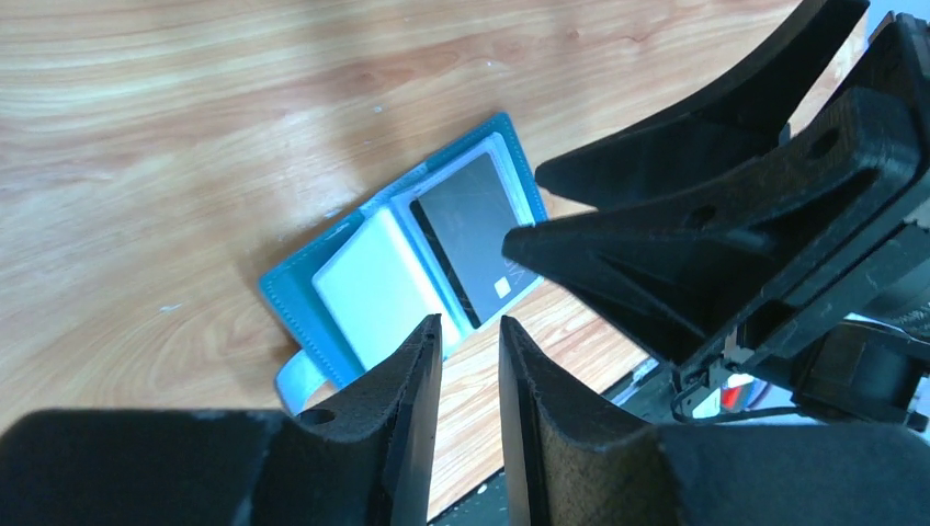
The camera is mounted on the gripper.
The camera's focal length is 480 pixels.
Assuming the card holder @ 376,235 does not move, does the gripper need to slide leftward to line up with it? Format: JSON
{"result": true}
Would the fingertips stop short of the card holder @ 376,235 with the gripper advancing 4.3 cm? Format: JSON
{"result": true}
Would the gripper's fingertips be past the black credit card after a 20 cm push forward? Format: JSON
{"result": true}
